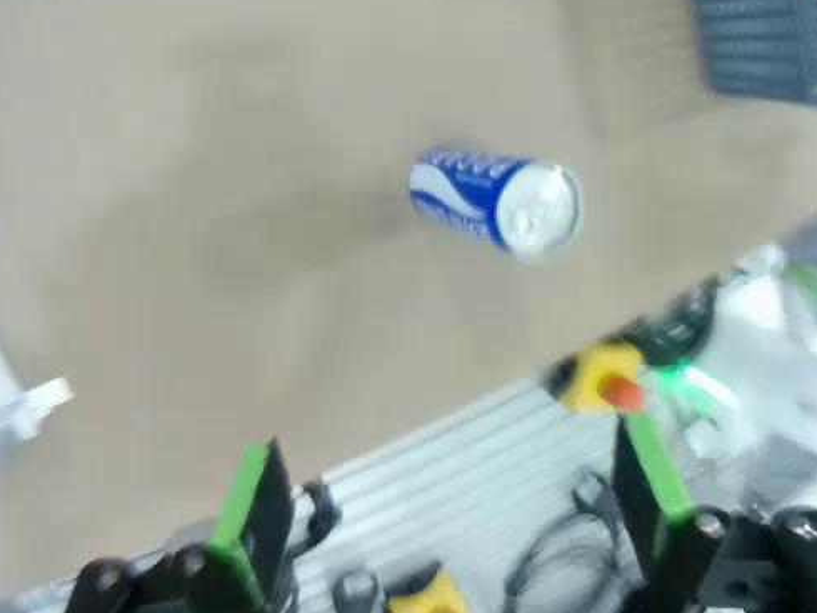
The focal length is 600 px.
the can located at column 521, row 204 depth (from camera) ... 29.2 centimetres.
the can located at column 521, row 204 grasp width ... 4.4 centimetres.
